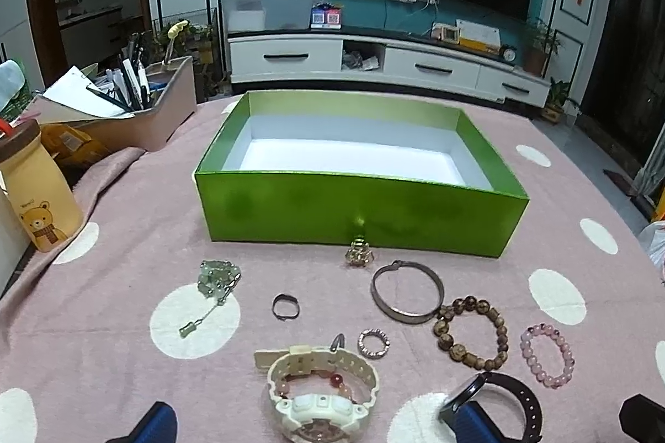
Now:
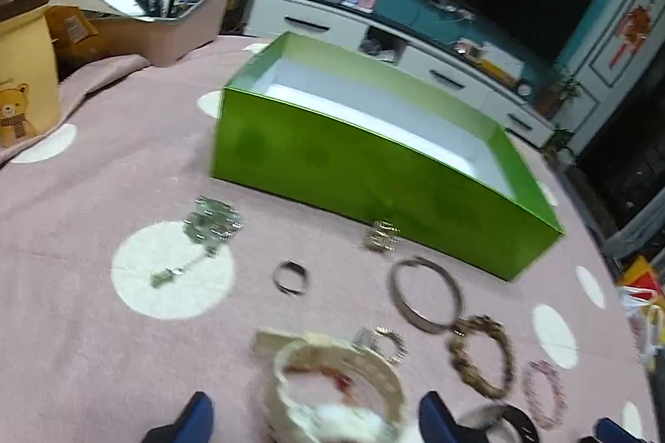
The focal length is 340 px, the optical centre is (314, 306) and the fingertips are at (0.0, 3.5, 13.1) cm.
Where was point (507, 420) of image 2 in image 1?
[501, 387]
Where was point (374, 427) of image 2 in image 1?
[338, 405]
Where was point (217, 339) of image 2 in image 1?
[234, 365]
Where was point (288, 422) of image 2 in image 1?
[278, 414]
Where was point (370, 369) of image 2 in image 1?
[352, 365]
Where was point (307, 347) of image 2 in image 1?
[292, 357]
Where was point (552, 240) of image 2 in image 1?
[522, 209]
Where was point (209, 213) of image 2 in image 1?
[212, 273]
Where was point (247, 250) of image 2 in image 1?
[248, 293]
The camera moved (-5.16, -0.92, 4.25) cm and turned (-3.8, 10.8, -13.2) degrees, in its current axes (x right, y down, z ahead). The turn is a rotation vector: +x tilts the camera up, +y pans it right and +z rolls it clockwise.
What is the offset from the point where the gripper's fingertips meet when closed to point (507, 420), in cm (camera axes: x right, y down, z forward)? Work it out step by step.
Same point in image 1: (501, 387)
Lens distortion: too large to triangulate
Depth by eye ≈ 18.9 cm
Right of the camera ≈ 12.7 cm
Down from the camera ≈ 7.5 cm
Offset = (right, down, depth) - fingertips = (12.7, 7.5, 18.9) - (0.0, 3.5, 13.1) = (12.7, 4.0, 5.8) cm
Between the fingers? no
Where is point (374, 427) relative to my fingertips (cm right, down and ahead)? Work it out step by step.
Same point in image 1: (338, 405)
Lens distortion: small
Without the rotation = (338, 405) rotated by (3.8, -10.8, 13.2) degrees = (254, 377)
Shift in x = 254 - 374 = -120 px
Pixels from centre = 254 - 314 = -60 px
Depth = (focal length × move right - pixels from centre × move ahead) / shift = (340 × (-5.16) - (-60) × 4.25) / (-120) = (-1754.4 - (-255)) / (-120) = -1499.4 / (-120) = 12.5 cm
Right of the camera ≈ 2.3 cm
Down from the camera ≈ 4.7 cm
Offset = (right, down, depth) - fingertips = (2.3, 4.7, 12.5) - (0.0, 3.5, 13.1) = (2.3, 1.2, -0.6) cm
Between the fingers? maybe
